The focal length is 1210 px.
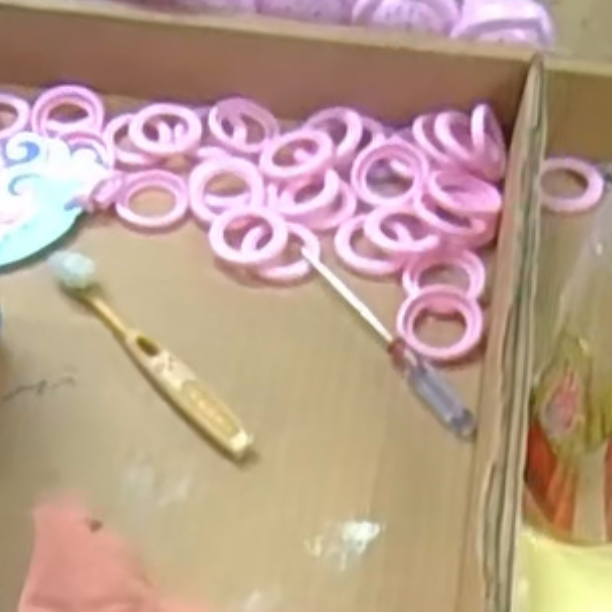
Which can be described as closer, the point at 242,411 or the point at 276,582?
the point at 276,582

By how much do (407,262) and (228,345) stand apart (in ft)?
0.31

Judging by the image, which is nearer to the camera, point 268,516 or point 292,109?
point 268,516

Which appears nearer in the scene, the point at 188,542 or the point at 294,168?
the point at 188,542

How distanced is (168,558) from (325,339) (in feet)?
0.44

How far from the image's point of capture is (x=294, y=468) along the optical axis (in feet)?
1.66

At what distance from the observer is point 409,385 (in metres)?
0.54

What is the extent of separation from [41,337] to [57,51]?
0.17 metres

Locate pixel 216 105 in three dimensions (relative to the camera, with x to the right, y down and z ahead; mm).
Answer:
(-47, -103, 638)

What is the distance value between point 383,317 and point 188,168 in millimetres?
136

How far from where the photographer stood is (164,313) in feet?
1.81

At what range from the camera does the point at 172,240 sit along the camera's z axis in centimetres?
58.4

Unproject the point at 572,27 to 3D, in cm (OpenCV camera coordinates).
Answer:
(14.5, -15.2, 70.8)

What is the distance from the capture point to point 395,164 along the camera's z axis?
24.16 inches

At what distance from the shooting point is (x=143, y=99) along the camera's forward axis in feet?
2.12

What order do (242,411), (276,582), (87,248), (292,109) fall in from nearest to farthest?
1. (276,582)
2. (242,411)
3. (87,248)
4. (292,109)

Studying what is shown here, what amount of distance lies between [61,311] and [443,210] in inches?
7.45

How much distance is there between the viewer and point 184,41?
630 millimetres

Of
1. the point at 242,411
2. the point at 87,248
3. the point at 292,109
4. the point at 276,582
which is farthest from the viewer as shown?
the point at 292,109

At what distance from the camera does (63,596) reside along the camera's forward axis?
15.97 inches

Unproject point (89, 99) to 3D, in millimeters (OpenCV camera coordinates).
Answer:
(-114, -107, 640)

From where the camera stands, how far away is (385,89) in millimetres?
629

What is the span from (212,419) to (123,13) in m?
0.23
